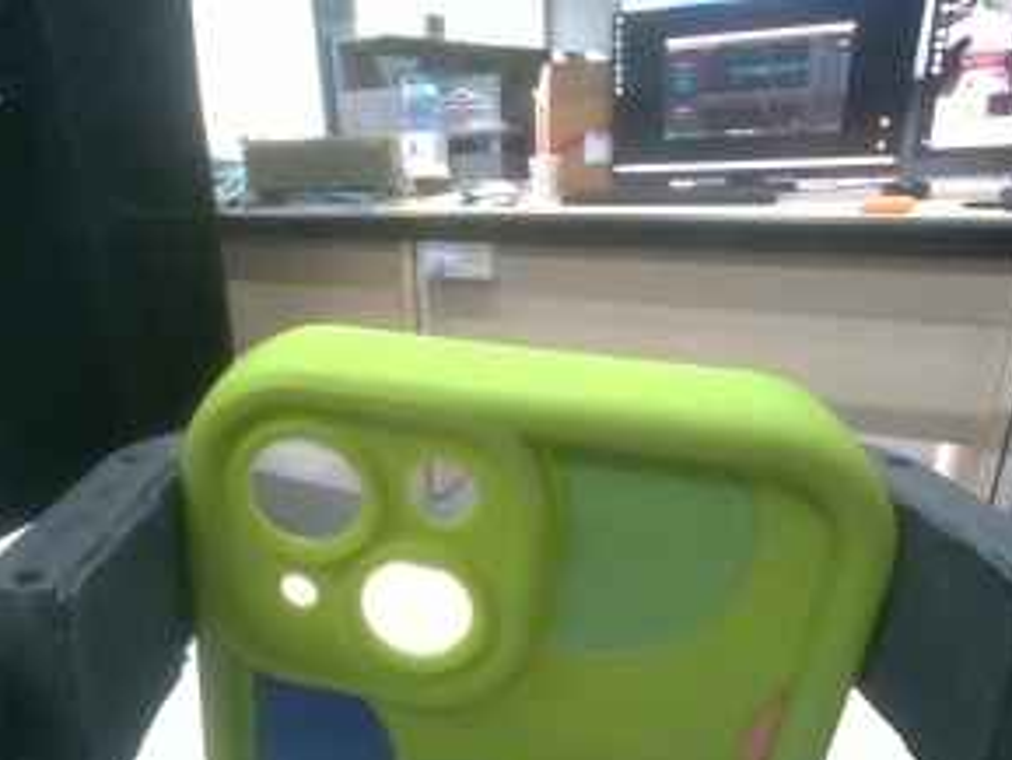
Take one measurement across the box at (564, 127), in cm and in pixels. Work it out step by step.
Real size ≈ 16.5 cm
Endpoints: (537, 127), (607, 127)
Size in the image = 607 − 537 = 70 px
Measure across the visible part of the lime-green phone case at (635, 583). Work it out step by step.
Real size ≈ 7.8 cm
Endpoints: (194, 583), (884, 583)
Size in the image = 884 − 194 = 690 px
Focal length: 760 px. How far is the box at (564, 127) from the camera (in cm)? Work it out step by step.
Depth = focal length × real size ÷ size in the image = 760 × 16.5 ÷ 70 = 179.1 cm
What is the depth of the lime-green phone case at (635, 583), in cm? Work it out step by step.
Depth = focal length × real size ÷ size in the image = 760 × 7.8 ÷ 690 = 8.6 cm
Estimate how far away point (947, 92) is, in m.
1.489
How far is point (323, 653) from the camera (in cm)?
9.1
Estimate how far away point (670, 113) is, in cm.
174.8
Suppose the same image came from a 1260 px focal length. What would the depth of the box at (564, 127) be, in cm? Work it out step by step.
Depth = focal length × real size ÷ size in the image = 1260 × 16.5 ÷ 70 = 297.0 cm
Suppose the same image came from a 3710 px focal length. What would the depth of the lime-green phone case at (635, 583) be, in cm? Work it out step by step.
Depth = focal length × real size ÷ size in the image = 3710 × 7.8 ÷ 690 = 41.9 cm
